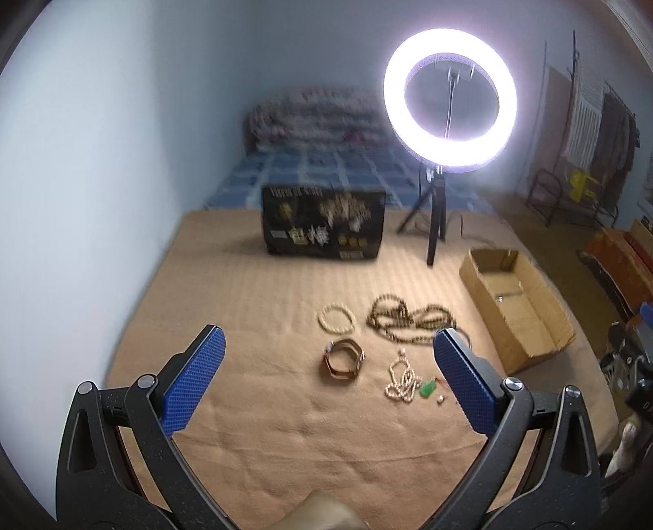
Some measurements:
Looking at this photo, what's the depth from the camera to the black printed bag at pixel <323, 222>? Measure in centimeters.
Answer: Somewhere near 47.6 centimeters.
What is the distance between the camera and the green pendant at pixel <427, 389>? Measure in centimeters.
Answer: Close to 29.5 centimeters.
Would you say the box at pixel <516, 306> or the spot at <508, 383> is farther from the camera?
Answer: The farther one is the box at pixel <516, 306>.
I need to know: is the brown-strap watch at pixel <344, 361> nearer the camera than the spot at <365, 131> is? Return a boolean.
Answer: true
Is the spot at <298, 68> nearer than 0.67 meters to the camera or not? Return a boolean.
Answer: false
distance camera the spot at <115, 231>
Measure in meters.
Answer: Depth: 0.331 meters.
